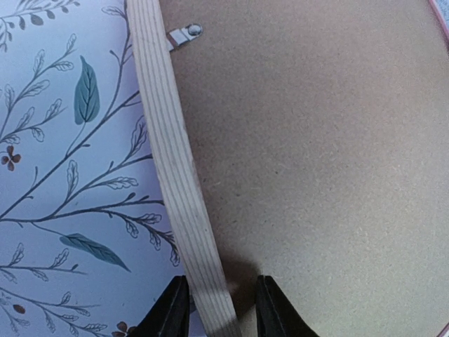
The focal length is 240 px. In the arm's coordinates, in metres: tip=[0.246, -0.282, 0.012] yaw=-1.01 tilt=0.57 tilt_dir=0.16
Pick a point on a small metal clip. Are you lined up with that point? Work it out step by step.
Small metal clip: at (178, 38)
Spot straight below the gripper: (223, 286)
Gap right in the image: about -0.020 m
Gap up in the image: about 0.111 m
Image right, in the arm's axes = (cos(yaw), sin(yaw)) = (cos(-1.01), sin(-1.01)) = (0.532, -0.847)
Image up, in the arm's axes = (-sin(yaw), cos(yaw)) = (0.847, 0.532)
Move = gap right * image right + gap up * image up = -0.020 * (0.532, -0.847) + 0.111 * (0.847, 0.532) = (0.083, 0.076) m
Target = tip + move = (0.246, -0.282) + (0.083, 0.076) = (0.329, -0.206) m
Length of the move = sqrt(0.083^2 + 0.076^2) = 0.113 m
Lined up (within 0.02 m)? 0.113 >= 0.02, so no
